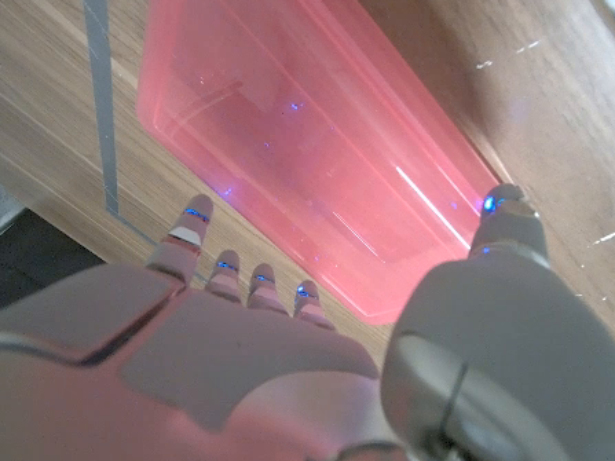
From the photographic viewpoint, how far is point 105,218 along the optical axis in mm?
490

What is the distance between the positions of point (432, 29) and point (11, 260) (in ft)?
2.839

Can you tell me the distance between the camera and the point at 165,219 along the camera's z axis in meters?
0.391

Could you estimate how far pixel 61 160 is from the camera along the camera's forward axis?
426mm

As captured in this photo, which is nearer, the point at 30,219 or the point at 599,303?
the point at 599,303

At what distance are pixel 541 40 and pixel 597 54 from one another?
0.070ft

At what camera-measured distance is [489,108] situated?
0.140 meters

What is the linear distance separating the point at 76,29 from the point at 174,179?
0.406 ft

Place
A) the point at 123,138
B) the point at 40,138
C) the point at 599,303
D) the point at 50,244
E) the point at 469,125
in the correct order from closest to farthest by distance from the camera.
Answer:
the point at 469,125 < the point at 599,303 < the point at 123,138 < the point at 40,138 < the point at 50,244

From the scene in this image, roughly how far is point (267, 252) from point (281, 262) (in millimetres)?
17

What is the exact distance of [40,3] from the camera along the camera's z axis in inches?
9.76

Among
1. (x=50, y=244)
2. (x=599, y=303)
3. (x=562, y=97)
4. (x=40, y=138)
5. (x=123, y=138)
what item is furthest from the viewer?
(x=50, y=244)

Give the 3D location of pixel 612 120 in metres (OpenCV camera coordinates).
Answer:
(0.132, -0.044, 0.120)

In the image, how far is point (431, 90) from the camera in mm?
146

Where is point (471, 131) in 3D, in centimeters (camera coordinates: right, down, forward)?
(8.5, -4.7, 15.0)

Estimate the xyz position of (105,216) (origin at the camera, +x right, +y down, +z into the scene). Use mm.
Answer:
(-299, -19, 486)

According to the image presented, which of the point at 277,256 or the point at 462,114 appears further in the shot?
the point at 277,256

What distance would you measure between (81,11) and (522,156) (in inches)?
11.83

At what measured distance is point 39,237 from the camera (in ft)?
2.307

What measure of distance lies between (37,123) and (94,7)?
232 mm

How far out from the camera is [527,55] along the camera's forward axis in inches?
4.74

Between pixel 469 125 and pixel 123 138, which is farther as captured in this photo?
pixel 123 138

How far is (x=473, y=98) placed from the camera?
140 millimetres
